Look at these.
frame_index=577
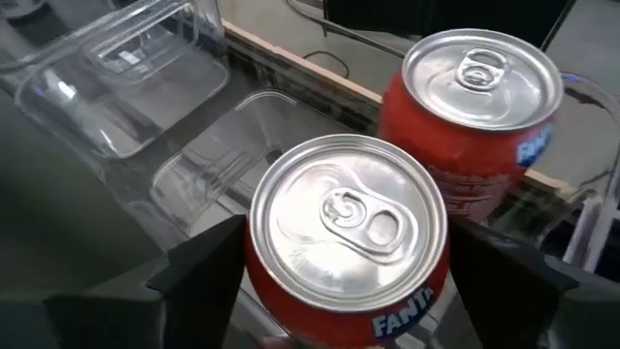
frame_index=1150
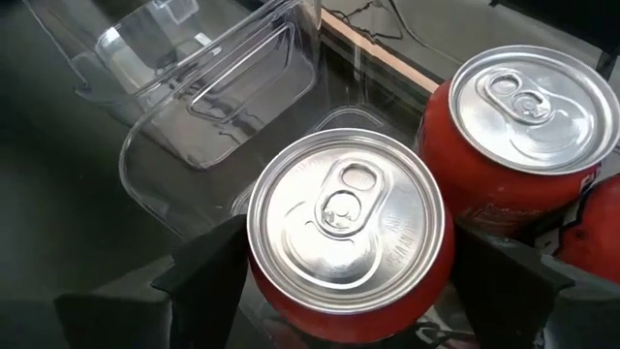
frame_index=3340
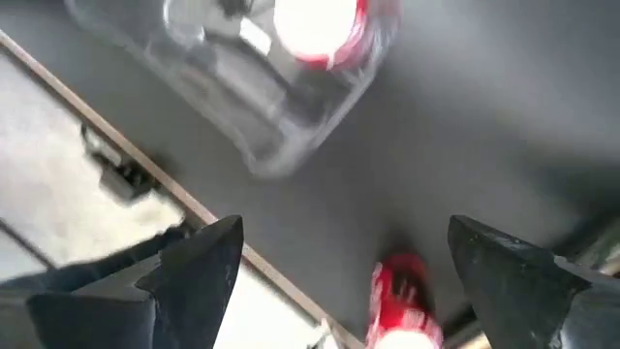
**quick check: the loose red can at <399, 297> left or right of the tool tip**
right

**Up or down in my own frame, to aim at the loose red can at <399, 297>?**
down

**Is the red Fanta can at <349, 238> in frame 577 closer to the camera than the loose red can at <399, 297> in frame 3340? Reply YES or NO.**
YES

